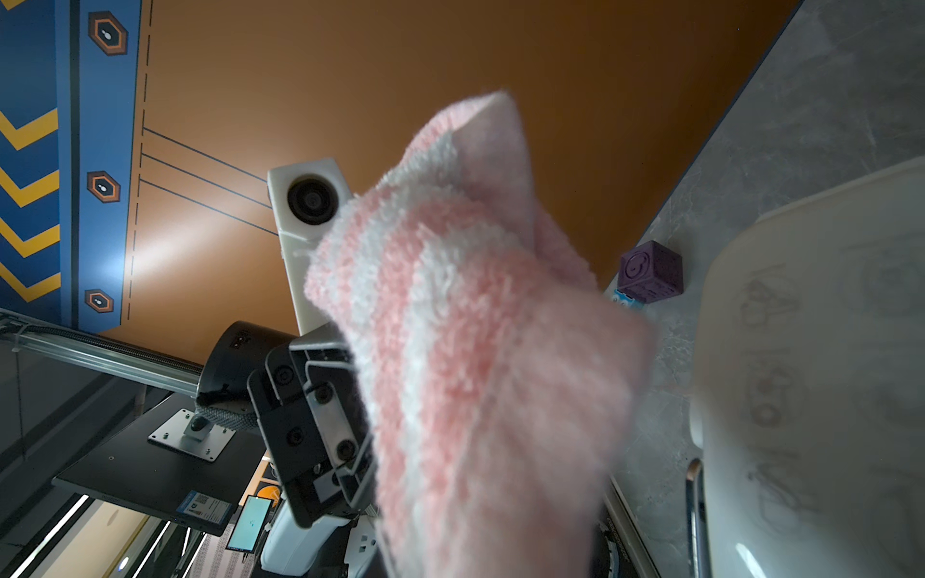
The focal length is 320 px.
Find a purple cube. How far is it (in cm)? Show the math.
Pixel: (651, 273)
Endpoints: (650, 241), (650, 302)
Span in the image = 302 - 241 = 61 px
True span ≈ 8.1 cm
Depth = focal length · true span / span in the image = 320 · 8.1 / 61 = 42.5 cm
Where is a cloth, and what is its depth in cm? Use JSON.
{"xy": [476, 350], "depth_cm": 4.7}
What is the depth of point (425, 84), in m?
0.467
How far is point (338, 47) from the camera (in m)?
0.439
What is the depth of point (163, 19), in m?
0.413
